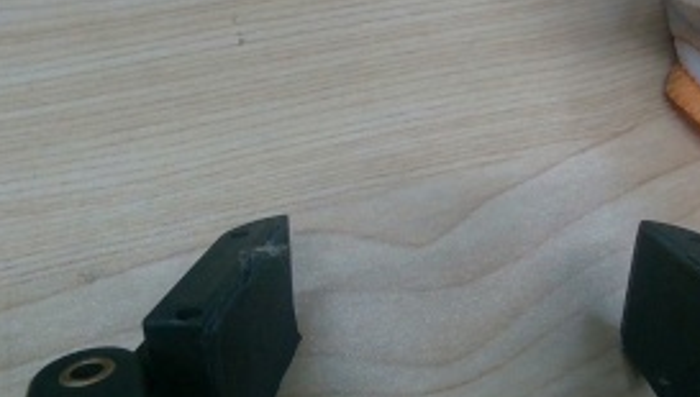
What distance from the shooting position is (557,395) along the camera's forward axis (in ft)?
0.310

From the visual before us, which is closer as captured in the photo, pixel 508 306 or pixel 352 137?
pixel 508 306

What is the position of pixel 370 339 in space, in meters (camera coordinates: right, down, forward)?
(0.004, 0.027, 0.104)

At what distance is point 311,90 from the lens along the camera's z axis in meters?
0.140

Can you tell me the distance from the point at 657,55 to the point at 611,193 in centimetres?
4.7

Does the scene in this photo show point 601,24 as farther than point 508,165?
Yes

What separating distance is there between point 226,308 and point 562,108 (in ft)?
0.317

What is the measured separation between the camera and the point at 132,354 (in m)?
0.069

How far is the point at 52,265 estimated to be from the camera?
119 mm

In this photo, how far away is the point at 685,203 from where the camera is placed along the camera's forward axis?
0.371 feet

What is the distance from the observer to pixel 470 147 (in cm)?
12.6

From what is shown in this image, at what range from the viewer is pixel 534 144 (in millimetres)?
125

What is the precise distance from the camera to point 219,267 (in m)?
0.077

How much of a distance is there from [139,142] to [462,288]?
3.20 inches

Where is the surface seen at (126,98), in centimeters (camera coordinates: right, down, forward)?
(-5.3, -2.4, 14.3)

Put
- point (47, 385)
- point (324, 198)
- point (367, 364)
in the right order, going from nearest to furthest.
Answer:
point (47, 385) → point (367, 364) → point (324, 198)

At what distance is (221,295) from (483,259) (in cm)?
5.9

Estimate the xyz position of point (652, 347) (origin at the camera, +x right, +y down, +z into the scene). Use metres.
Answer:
(0.045, 0.022, 0.078)

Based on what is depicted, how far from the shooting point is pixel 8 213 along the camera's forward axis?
127 millimetres

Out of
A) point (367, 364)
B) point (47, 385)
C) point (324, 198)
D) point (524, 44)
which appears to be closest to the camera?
point (47, 385)

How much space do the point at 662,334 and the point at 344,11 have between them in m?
0.115

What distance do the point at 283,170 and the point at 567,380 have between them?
0.242 ft

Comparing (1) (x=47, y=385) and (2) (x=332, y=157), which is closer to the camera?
(1) (x=47, y=385)
